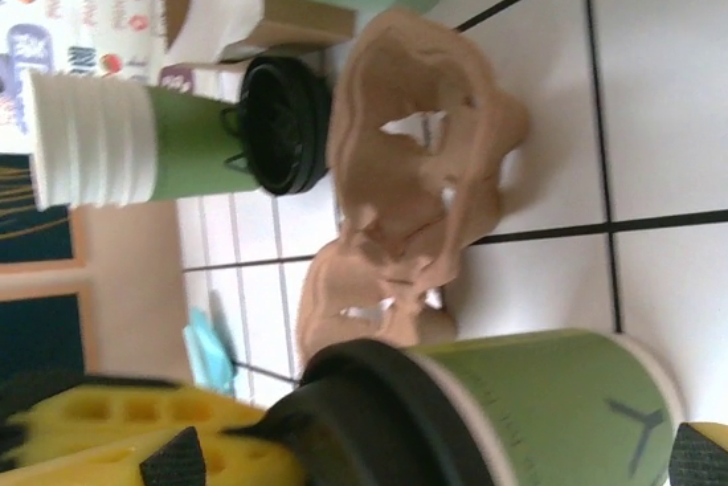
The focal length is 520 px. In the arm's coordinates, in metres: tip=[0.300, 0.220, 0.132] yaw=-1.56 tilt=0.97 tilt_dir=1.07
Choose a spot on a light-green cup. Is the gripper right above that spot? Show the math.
Light-green cup: at (572, 413)
Going straight down, the gripper lands at: (727, 350)
Gap right in the image ≈ -0.011 m
Gap up in the image ≈ -0.008 m
Image right, in the arm's axes = (cos(yaw), sin(yaw)) = (cos(-1.56), sin(-1.56)) = (0.011, -1.000)
Image up, in the arm's axes = (-sin(yaw), cos(yaw)) = (1.000, 0.011)
Move = gap right * image right + gap up * image up = -0.011 * (0.011, -1.000) + (-0.008) * (1.000, 0.011) = (-0.008, 0.011) m
Goal = tip + move = (0.300, 0.220) + (-0.008, 0.011) = (0.292, 0.231) m
Distance to move = sqrt((-0.008)^2 + 0.011^2) = 0.014 m
Lined up (within 0.02 m)? 0.014 < 0.02, so yes
